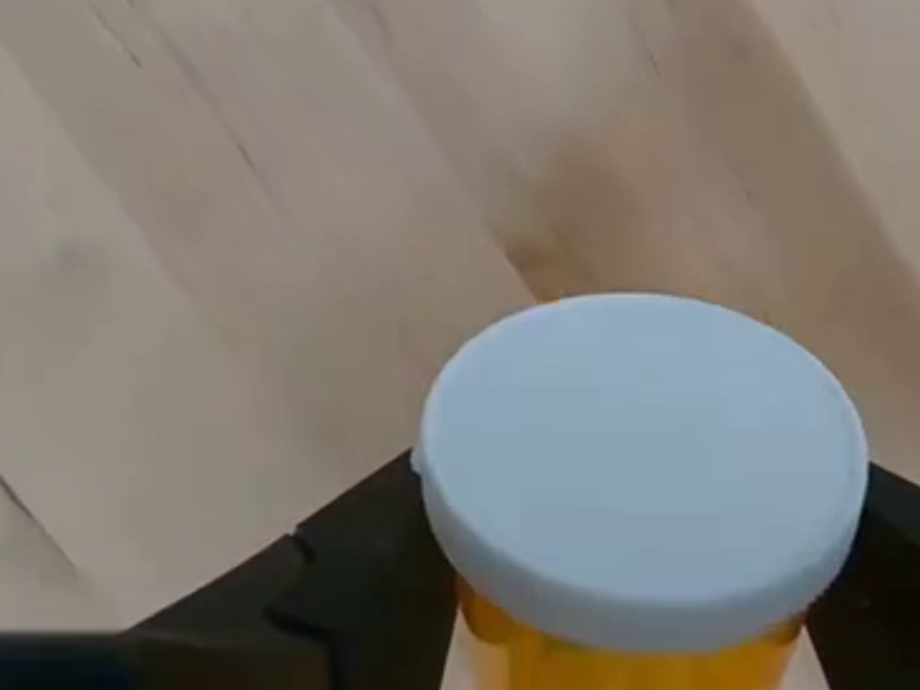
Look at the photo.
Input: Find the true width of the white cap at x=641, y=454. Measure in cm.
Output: My estimate is 4.4 cm.
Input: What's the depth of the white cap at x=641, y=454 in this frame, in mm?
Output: Maybe 81 mm.
